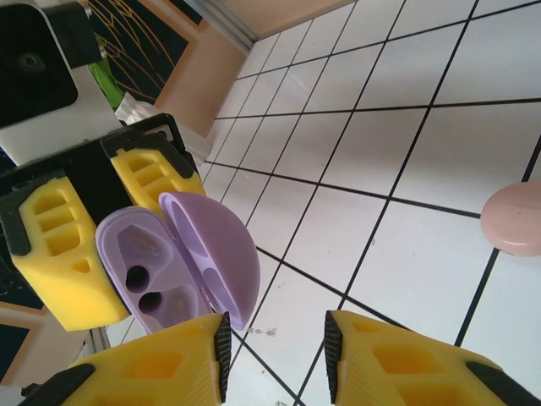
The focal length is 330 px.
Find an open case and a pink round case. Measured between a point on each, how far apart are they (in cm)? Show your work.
Open case: at (148, 262), depth ≈ 10.5 cm
Pink round case: at (511, 218), depth ≈ 21.3 cm
Offset in the image plane ≈ 19.4 cm
Depth offset = 21.3 − 10.5 = 10.8 cm
Total distance = √(offset in the image plane² + depth offset²) = √(19.4² + 10.8²) = 22.2 cm
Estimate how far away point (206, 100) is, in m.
0.790
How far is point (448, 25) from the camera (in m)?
0.351
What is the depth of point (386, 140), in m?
0.346
